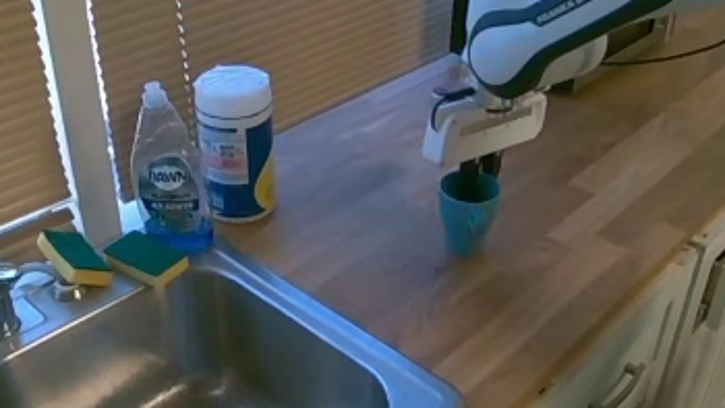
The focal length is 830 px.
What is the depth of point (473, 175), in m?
1.113
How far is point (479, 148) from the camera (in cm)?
108.6
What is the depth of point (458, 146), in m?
1.061
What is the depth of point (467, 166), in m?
1.108
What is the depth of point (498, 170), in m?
1.141
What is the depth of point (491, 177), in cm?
113.8
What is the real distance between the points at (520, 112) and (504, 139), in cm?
4.3
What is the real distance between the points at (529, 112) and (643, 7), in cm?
34.4
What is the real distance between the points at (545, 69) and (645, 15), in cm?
12.2
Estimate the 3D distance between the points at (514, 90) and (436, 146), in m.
0.165
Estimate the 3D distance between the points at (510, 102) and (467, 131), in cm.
6.5
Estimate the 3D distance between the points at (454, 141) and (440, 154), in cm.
2.6
